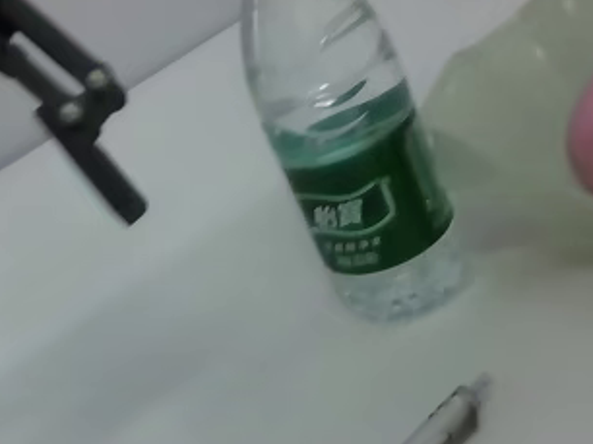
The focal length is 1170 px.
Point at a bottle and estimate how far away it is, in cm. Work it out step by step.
Location: (328, 82)
Endpoints: (266, 129), (403, 74)
Apparent span = sqrt((403 - 266)**2 + (129 - 74)**2) = 148 px
Real span ~ 5.6 cm
Depth = focal length * real span / apparent span = 1170 * 5.6 / 148 = 44.3 cm
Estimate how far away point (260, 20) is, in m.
0.439
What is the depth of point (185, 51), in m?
0.905
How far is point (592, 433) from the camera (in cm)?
40.0
